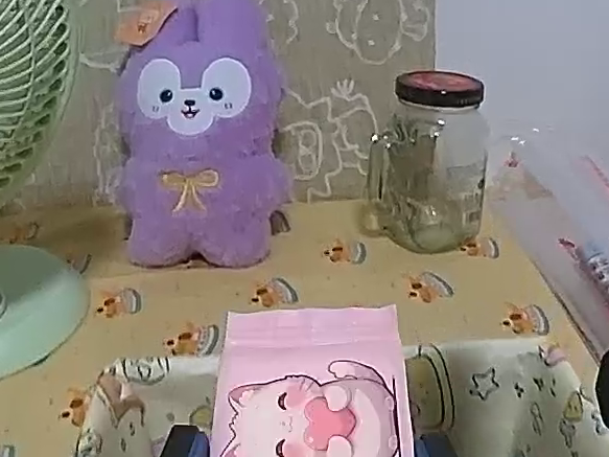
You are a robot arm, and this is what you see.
To look directly at the purple plush bunny, should a person facing the camera head-on turn right or left?
1) right 2) left
1
Hit the purple plush bunny from its left side, as seen in the image: would it move toward the picture's middle?
1) no 2) yes
2
